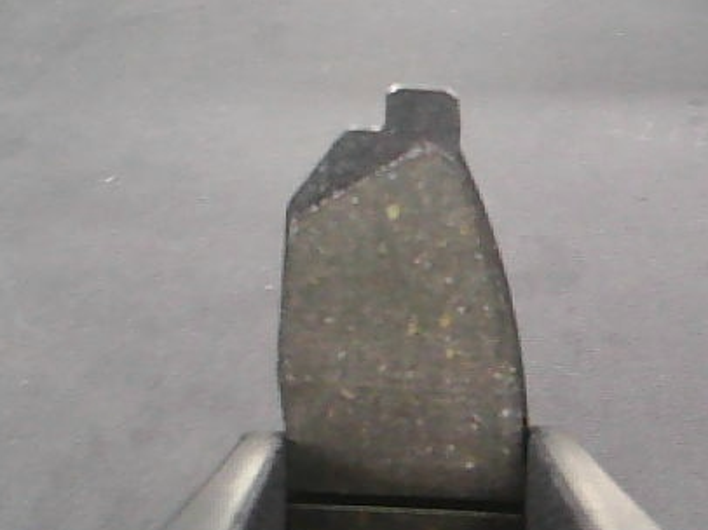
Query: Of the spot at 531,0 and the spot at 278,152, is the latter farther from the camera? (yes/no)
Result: No
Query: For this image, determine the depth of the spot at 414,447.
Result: Around 11.9 cm
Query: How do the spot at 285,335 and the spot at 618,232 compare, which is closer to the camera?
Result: The spot at 285,335
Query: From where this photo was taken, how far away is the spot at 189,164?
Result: Around 63.8 cm
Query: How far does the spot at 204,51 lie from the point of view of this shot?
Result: Around 79.6 cm
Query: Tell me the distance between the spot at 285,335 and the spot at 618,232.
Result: Around 44.9 cm
